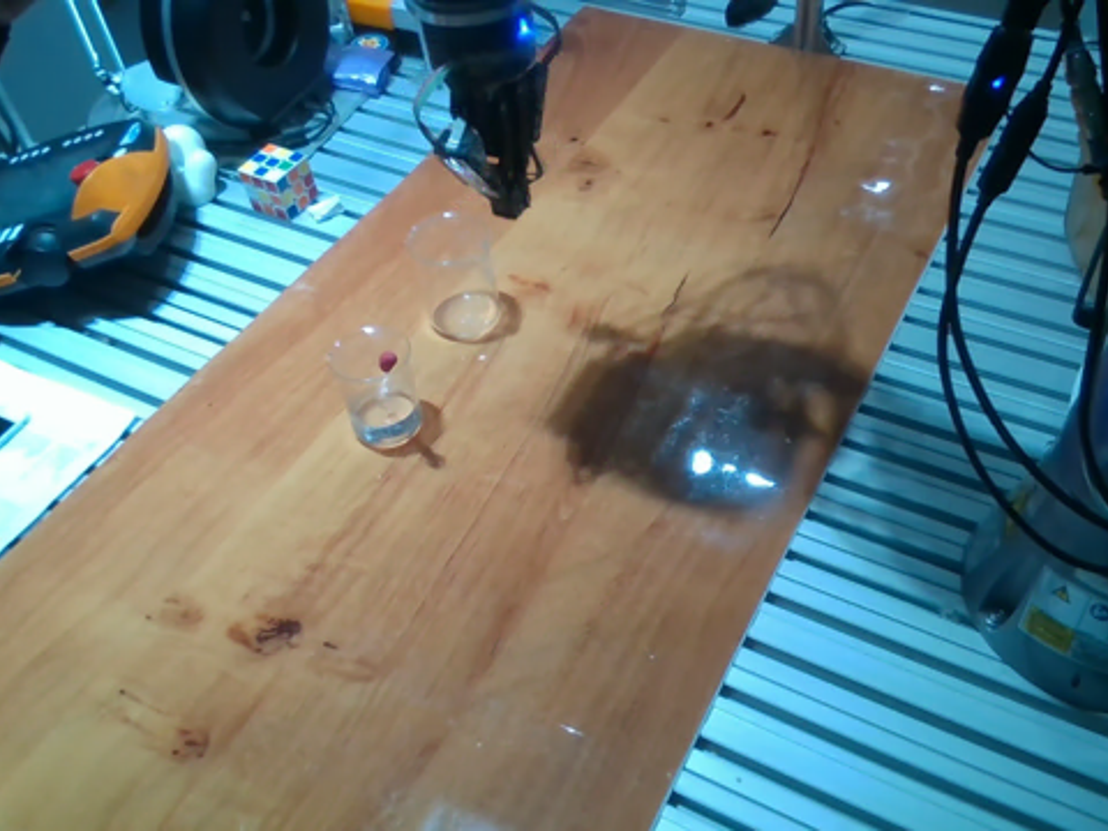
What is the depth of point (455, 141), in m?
0.744
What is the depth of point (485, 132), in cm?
76.0
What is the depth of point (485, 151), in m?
0.789
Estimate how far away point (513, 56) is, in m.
0.720
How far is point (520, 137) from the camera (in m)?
0.800
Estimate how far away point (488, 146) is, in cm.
78.7
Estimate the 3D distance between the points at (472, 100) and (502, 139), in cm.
4.5
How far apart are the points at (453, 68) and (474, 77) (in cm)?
1.5
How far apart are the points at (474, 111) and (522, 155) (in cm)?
8.0
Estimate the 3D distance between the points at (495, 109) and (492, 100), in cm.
0.6
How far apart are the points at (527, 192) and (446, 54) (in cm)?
14.7
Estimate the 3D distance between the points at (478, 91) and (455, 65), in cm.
2.6
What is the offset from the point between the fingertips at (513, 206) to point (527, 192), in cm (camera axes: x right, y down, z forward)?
1.2, -0.9, -0.8
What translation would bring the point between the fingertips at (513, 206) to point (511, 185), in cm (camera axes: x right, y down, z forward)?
0.2, -0.9, -3.4
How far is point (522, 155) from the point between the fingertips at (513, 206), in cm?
4.8
